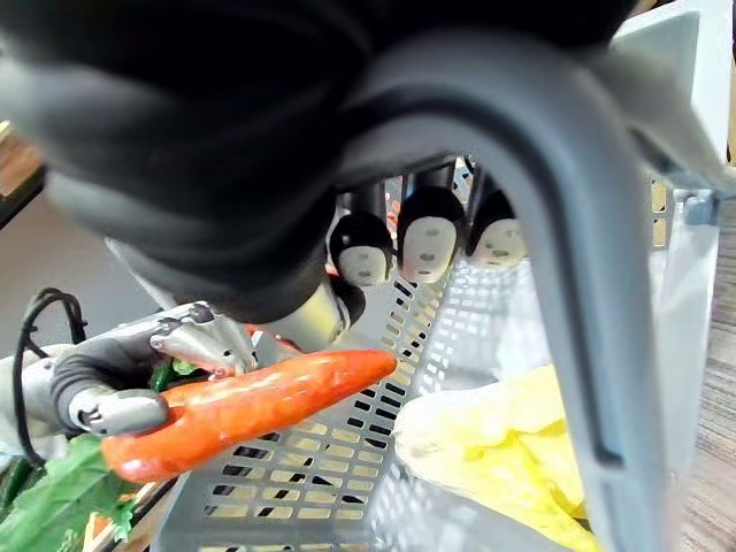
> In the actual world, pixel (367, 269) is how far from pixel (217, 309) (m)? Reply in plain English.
In the real scene, pixel (367, 269) and pixel (217, 309) are separated by 0.047m, point to point.
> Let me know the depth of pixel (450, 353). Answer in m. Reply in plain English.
The distance between the lens and pixel (450, 353) is 0.364m.
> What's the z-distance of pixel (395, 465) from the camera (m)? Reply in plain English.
Pixel (395, 465) is at a depth of 0.337m.
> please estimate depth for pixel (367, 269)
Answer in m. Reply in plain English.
The camera sees pixel (367, 269) at a depth of 0.112m.
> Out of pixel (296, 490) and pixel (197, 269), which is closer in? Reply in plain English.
Of pixel (296, 490) and pixel (197, 269), nearest the camera position is pixel (197, 269).
